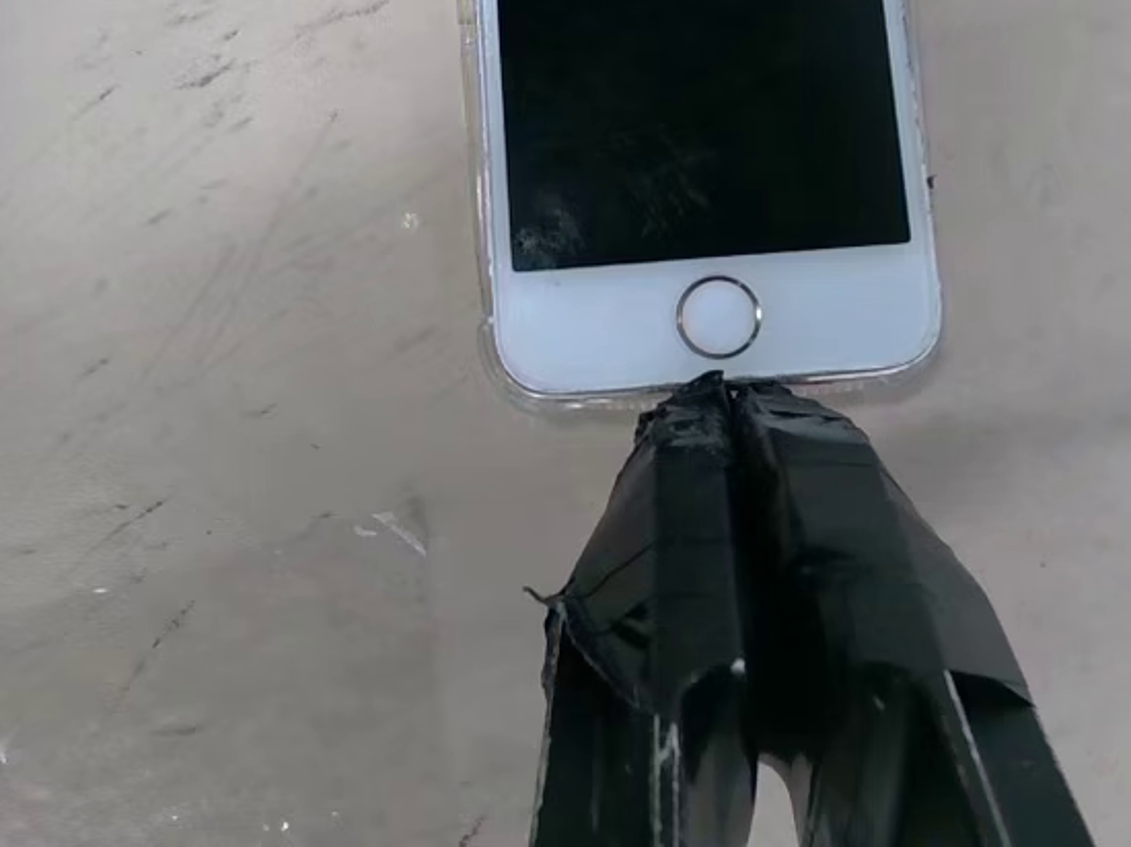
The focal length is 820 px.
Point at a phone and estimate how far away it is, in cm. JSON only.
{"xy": [706, 200], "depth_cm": 10.6}
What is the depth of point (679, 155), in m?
0.106
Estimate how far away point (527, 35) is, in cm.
10.8
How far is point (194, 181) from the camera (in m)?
0.113
